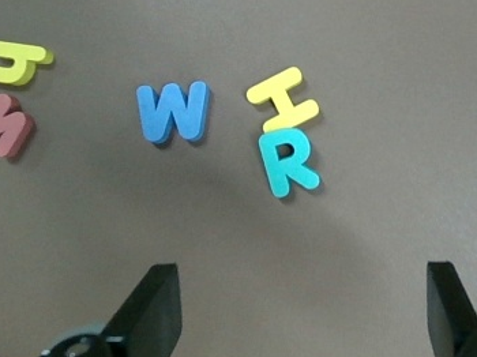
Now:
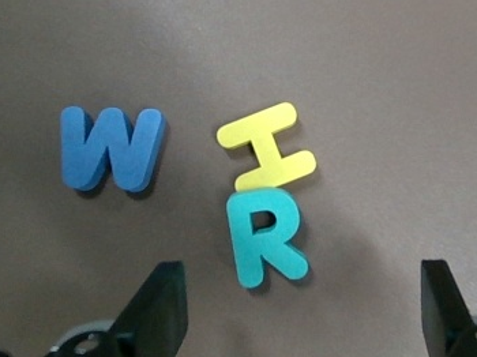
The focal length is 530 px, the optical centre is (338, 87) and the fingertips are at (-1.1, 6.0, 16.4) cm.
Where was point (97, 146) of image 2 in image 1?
[164, 111]
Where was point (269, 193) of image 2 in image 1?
[288, 132]
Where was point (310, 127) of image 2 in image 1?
[312, 83]
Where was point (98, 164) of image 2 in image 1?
[167, 123]
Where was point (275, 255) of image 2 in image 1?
[296, 173]
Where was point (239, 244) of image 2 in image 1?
[270, 168]
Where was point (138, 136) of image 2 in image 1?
[191, 101]
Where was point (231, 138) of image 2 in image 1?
[256, 96]
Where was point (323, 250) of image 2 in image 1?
[330, 168]
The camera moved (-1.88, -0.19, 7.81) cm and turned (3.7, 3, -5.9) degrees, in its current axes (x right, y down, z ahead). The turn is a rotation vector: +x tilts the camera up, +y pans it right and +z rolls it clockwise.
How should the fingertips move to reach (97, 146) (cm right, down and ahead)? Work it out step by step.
In image 1: (164, 111)
Lens distortion: small
Corrected for the turn = (164, 111) rotated by (-3.7, -3, 5.9) degrees = (129, 126)
Parallax in x = 129 - 97 = 32 px
Pixels from centre = 129 - 338 = -209 px
Depth = (focal length × move right - pixels from centre × move ahead) / parallax = (530 × (-1.88) - (-209) × 7.81) / 32 = (-996.4 - (-1632.29)) / 32 = 635.89 / 32 = 19.9 cm
Right of the camera = (x - centre x) × depth / focal length = (97 - 338) × 19.9 / 530 = -9.0 cm
Down from the camera = (y - centre y) × depth / focal length = (146 - 87) × 19.9 / 530 = 2.2 cm
Offset = (right, down, depth) - fingertips = (-9.0, 2.2, 19.9) - (-1.1, 6.0, 16.4) = (-7.9, -3.8, 3.5) cm
Between the fingers? no
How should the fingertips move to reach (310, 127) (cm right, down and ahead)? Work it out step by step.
In image 1: (312, 83)
Lens distortion: small
Corrected for the turn = (312, 83) rotated by (-3.7, -3, 5.9) degrees = (283, 113)
Parallax in x = 283 - 310 = -27 px
Pixels from centre = 283 - 338 = -55 px
Depth = (focal length × move right - pixels from centre × move ahead) / parallax = (530 × (-1.88) - (-55) × 7.81) / (-27) = (-996.4 - (-429.55)) / (-27) = -566.85 / (-27) = 21.0 cm
Right of the camera = (x - centre x) × depth / focal length = (310 - 338) × 21.0 / 530 = -1.1 cm
Down from the camera = (y - centre y) × depth / focal length = (127 - 87) × 21.0 / 530 = 1.6 cm
Offset = (right, down, depth) - fingertips = (-1.1, 1.6, 21.0) - (-1.1, 6.0, 16.4) = (0.0, -4.4, 4.6) cm
Between the fingers? no
